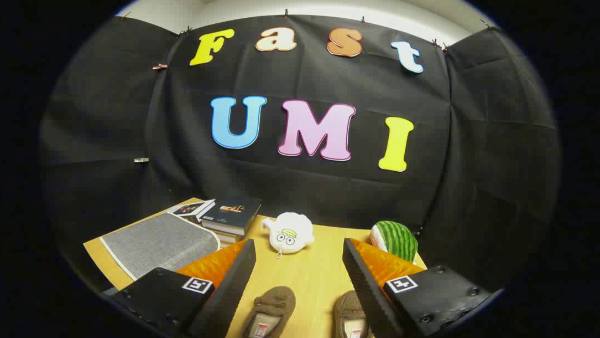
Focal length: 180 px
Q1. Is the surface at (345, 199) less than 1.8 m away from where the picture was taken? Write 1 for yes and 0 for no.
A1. 1

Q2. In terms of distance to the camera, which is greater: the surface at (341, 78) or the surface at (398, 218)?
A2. surface at (398, 218)

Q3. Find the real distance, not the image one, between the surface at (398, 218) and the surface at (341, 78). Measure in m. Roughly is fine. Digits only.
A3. 0.95

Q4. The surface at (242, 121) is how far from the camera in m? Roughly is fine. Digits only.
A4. 0.88

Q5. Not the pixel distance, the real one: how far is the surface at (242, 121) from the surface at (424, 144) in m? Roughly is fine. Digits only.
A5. 1.00

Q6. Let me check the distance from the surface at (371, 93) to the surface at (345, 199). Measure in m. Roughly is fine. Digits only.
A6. 0.64

